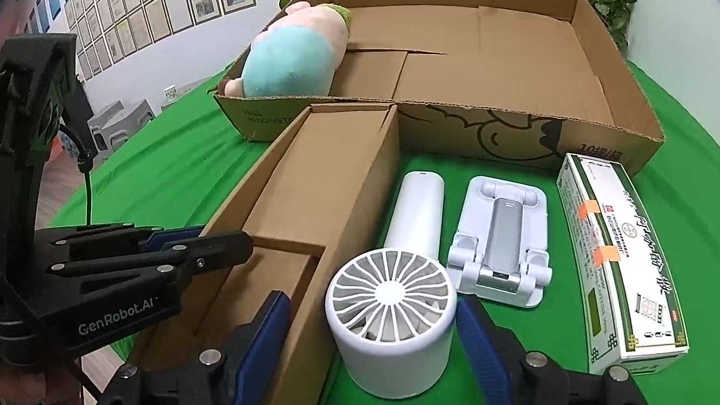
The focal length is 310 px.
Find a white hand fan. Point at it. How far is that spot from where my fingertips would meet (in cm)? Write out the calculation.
Where the fingertips would meet: pixel (374, 297), depth: about 12.9 cm
White hand fan: pixel (390, 302), depth: about 11.8 cm
Ahead = object depth - fingertip depth = 11.8 - 12.9 = -1.1 cm
Right of the fingertips: about 0.6 cm
Down from the fingertips: about -0.1 cm
Total distance = sqrt(ahead^2 + right^2 + down^2) = sqrt((-1.1)^2 + 0.6^2 + (-0.1)^2) = 1.3 cm
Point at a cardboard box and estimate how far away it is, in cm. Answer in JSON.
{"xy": [492, 65], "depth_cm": 32.4}
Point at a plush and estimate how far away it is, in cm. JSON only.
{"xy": [296, 56], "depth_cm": 25.2}
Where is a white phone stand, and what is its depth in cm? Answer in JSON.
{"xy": [498, 258], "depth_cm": 16.6}
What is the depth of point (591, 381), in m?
0.062
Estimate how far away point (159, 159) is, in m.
0.346
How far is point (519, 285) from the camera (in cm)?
15.2
